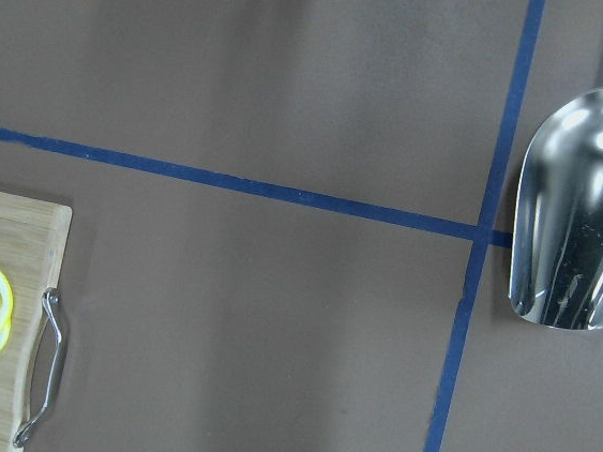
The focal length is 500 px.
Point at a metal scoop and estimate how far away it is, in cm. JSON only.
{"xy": [576, 213], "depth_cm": 30.1}
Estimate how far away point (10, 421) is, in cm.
35.8
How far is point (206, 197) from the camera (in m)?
0.356
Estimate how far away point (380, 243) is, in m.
0.339
